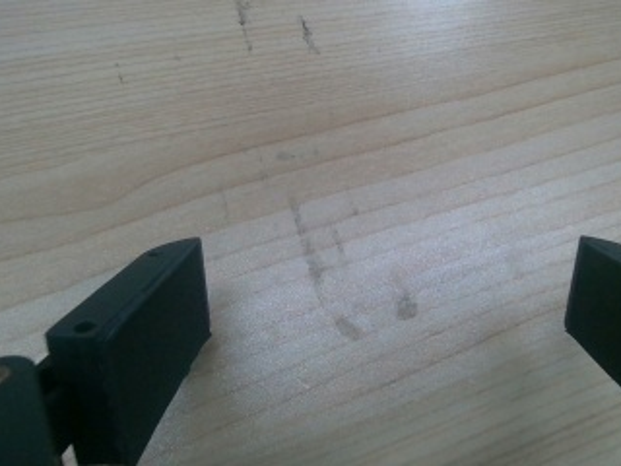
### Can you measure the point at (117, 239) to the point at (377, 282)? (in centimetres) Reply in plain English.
The distance from the point at (117, 239) to the point at (377, 282) is 7.7 centimetres.

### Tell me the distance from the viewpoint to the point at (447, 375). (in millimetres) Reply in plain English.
The z-distance from the camera to the point at (447, 375) is 113 millimetres.

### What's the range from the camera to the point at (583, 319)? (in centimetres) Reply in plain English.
From where the picture was taken, the point at (583, 319) is about 8.7 centimetres away.

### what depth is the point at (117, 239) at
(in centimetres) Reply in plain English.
The point at (117, 239) has a depth from the camera of 12.7 centimetres.

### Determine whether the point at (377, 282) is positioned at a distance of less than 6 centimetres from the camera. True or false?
False.

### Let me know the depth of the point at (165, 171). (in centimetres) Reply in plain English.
Looking through the camera, the point at (165, 171) is about 13.5 centimetres away.

